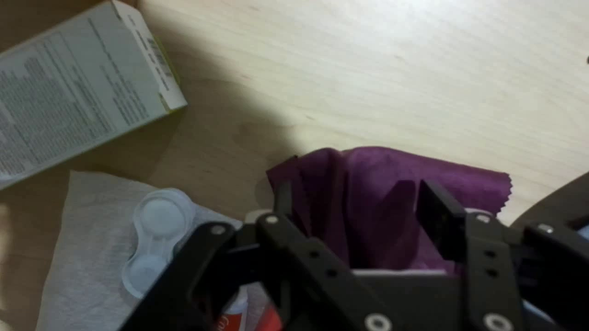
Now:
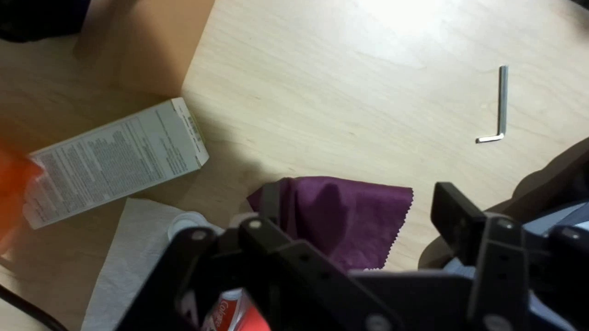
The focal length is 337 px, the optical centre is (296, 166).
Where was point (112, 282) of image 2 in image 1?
[65, 295]
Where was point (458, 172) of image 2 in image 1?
[560, 112]
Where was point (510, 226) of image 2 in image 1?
on the gripper
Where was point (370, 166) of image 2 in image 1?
[427, 108]
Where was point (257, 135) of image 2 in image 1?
[258, 69]
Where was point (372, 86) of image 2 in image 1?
out of view
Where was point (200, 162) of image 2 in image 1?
[169, 104]
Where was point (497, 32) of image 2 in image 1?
out of view
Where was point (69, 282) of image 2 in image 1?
[7, 296]
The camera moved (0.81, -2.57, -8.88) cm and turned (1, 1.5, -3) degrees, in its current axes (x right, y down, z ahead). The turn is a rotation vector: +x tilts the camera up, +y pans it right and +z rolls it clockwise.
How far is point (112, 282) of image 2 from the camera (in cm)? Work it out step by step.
Match in image 1: (65, 295)
Lens distortion: small
Without the rotation = (65, 295) rotated by (-1, -1.5, 3) degrees = (43, 291)
Shift in x = 43 - 112 = -69 px
Pixels from centre = 43 - 296 = -253 px
Depth = (focal length · move right - pixels from centre · move ahead) / shift = (337 · 0.81 - (-253) · (-8.88)) / (-69) = (272.97 - 2246.64) / (-69) = -1973.67 / (-69) = 28.6 cm
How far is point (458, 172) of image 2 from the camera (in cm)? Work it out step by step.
Match in image 1: (560, 112)
Lens distortion: small
Without the rotation = (560, 112) rotated by (-1, -1.5, 3) degrees = (548, 132)
Shift in x = 548 - 458 = 90 px
Pixels from centre = 548 - 296 = 252 px
Depth = (focal length · move right - pixels from centre · move ahead) / shift = (337 · 0.81 - 252 · (-8.88)) / 90 = (272.97 - (-2237.76)) / 90 = 2510.73 / 90 = 27.9 cm
